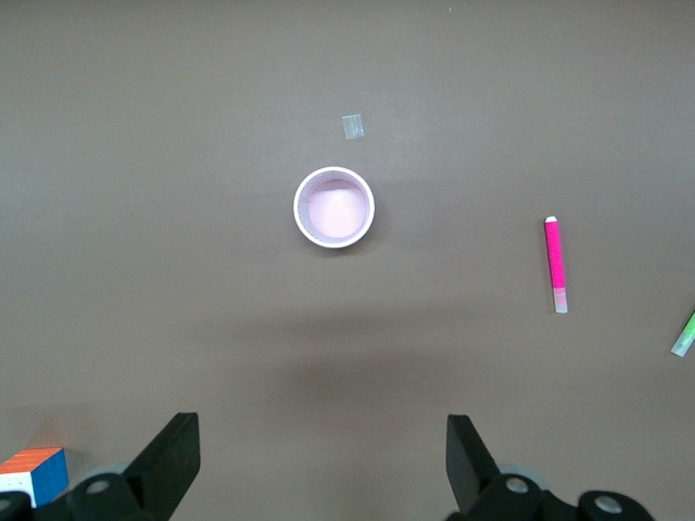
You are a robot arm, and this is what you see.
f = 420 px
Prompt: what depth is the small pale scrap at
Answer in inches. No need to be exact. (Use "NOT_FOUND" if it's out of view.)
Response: 22 inches

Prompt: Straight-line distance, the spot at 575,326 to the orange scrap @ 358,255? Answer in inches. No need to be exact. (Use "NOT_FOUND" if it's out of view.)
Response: NOT_FOUND

